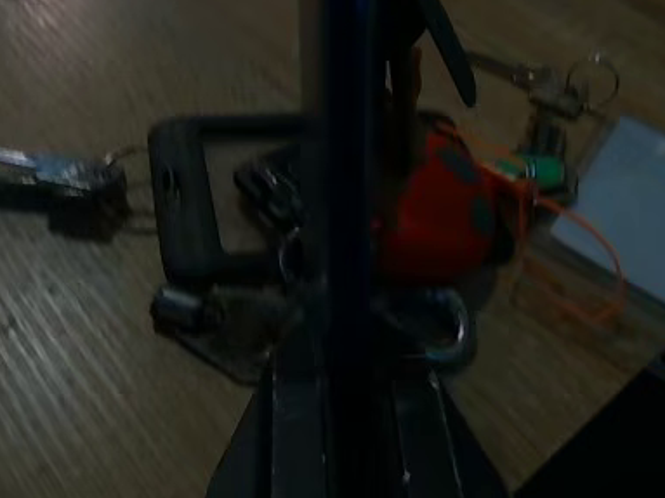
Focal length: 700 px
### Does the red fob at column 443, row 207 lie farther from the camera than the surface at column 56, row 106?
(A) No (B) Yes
A

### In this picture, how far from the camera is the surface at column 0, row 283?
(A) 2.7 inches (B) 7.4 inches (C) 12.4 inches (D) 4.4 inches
B

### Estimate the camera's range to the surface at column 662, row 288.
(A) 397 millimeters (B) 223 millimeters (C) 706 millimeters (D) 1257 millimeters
B

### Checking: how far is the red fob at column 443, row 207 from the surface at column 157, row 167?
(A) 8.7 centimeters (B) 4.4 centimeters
A

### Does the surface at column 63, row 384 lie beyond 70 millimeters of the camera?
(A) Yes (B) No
A

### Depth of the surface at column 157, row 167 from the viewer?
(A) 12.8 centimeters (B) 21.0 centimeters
B

